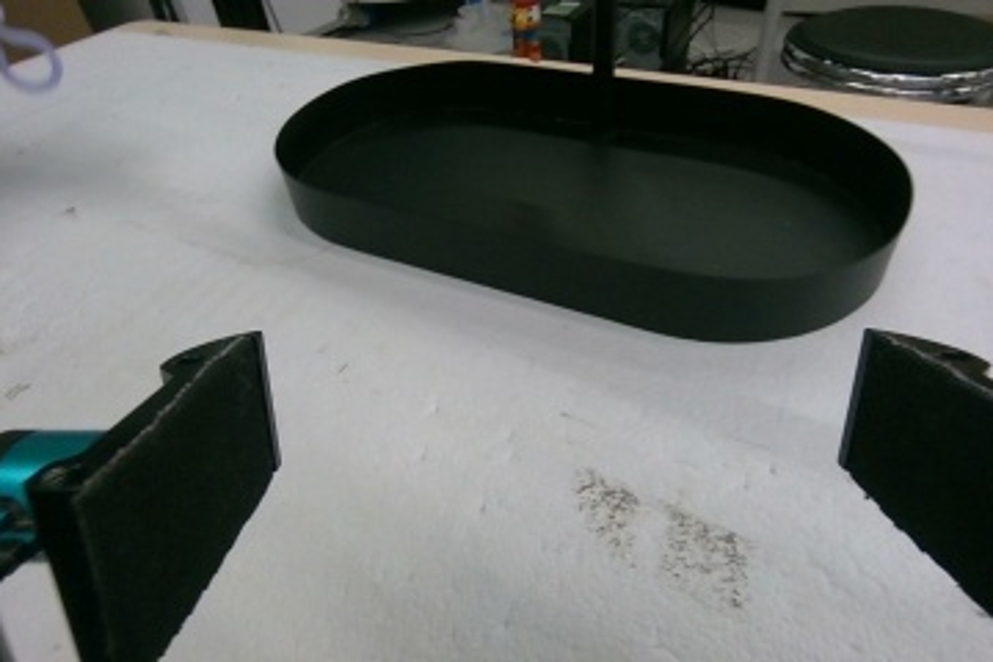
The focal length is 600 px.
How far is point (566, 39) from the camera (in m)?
1.440
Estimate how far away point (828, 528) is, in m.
0.164
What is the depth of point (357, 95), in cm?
35.5
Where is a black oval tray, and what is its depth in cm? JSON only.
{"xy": [685, 211], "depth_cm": 28.0}
